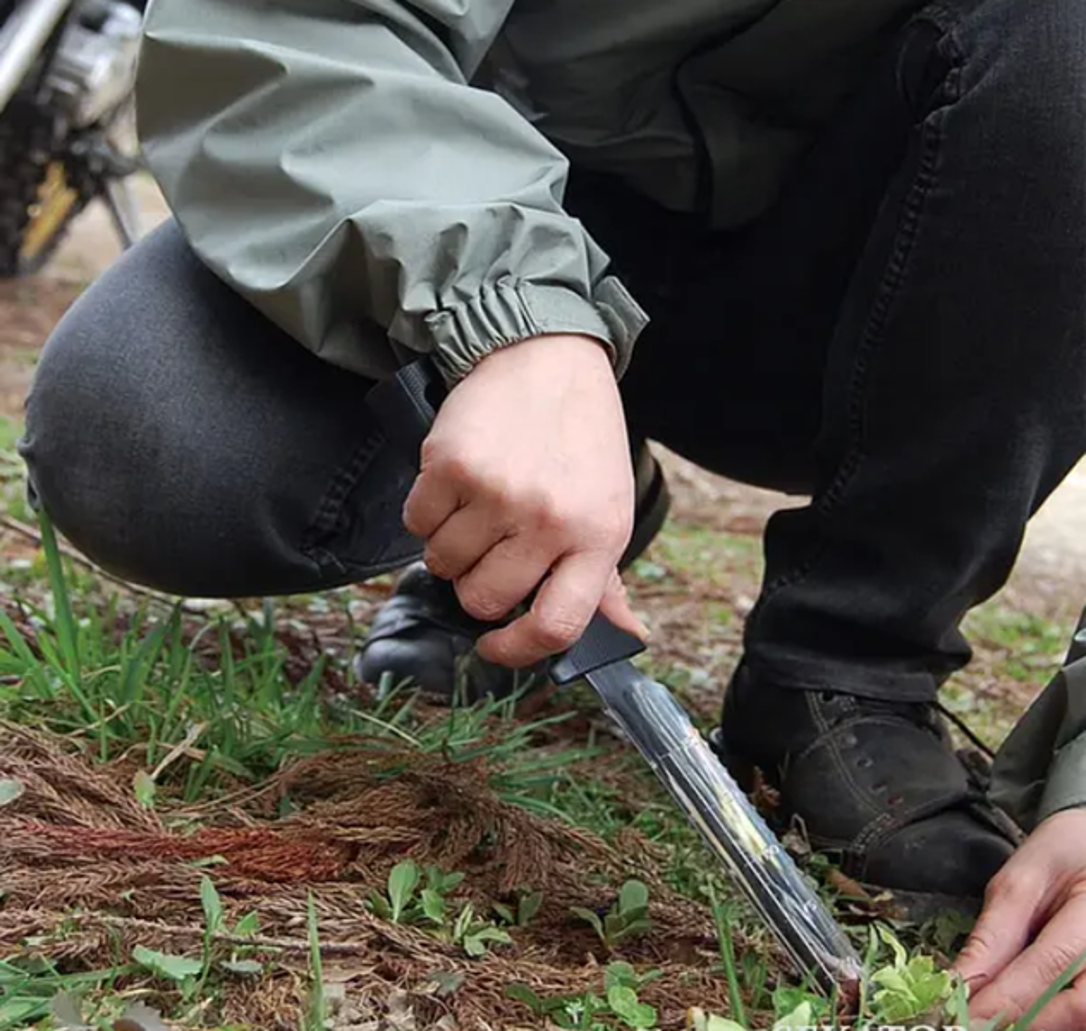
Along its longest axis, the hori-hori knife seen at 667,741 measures 30.3 cm.
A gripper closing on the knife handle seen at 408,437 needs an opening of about 3.4 cm.
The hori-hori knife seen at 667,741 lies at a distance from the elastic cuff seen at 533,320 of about 17.8 cm.
